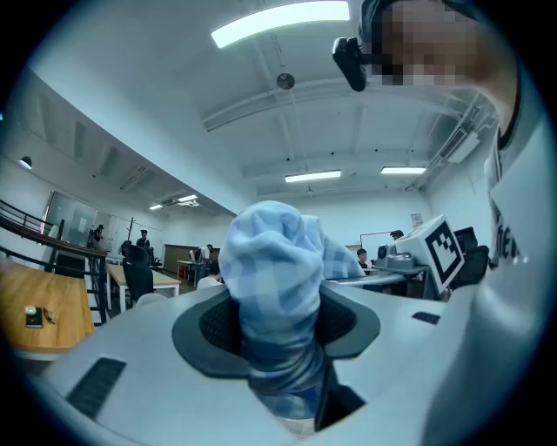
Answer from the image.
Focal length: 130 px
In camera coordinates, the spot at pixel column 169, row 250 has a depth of 4880 millimetres.
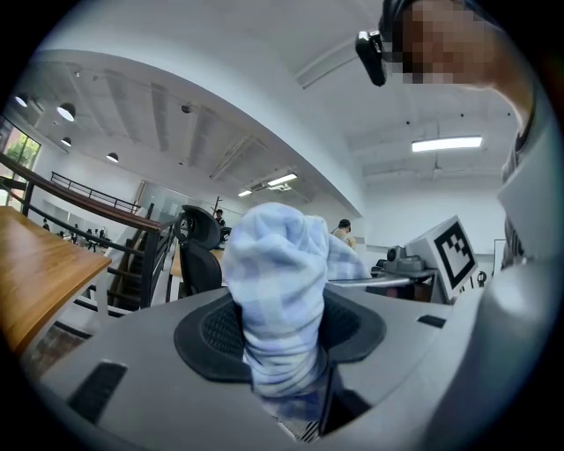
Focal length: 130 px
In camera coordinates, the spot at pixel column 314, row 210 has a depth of 4063 millimetres.
